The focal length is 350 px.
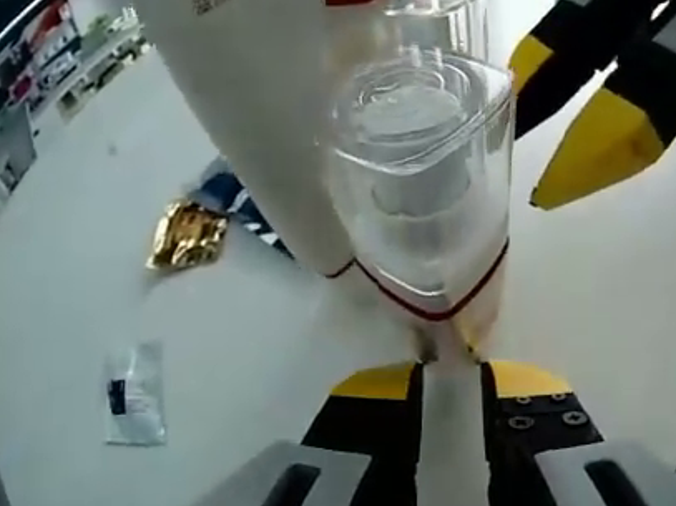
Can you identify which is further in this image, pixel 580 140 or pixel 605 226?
pixel 605 226

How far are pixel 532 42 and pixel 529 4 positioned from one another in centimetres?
36.2

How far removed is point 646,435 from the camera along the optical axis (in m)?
0.09

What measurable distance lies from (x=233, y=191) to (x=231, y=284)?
0.07 m

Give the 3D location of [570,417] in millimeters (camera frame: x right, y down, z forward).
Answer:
(51, 42, 63)

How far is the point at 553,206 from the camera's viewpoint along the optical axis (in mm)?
99

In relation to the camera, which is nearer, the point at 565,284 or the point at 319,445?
the point at 319,445

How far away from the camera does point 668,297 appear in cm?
10.8

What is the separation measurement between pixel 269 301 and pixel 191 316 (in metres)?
0.06

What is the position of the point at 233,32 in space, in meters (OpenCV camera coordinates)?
(-0.028, -0.048, 0.067)

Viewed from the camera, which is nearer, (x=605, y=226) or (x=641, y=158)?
(x=641, y=158)

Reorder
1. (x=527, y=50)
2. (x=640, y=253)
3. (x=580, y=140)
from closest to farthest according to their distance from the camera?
(x=580, y=140) → (x=527, y=50) → (x=640, y=253)

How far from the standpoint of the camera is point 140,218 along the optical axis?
27.2 centimetres

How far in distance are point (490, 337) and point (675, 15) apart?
0.14 m

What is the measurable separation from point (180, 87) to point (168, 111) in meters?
0.39

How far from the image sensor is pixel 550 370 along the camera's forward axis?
0.12m

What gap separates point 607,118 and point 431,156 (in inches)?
2.55

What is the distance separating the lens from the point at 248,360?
6.63 inches

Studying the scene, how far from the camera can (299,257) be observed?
0.13m

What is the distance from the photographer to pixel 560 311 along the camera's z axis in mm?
130

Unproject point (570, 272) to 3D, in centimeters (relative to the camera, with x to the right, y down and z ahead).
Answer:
(10.5, 1.2, 13.6)

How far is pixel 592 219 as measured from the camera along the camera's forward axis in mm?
145

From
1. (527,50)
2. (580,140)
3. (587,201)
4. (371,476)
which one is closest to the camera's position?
(371,476)
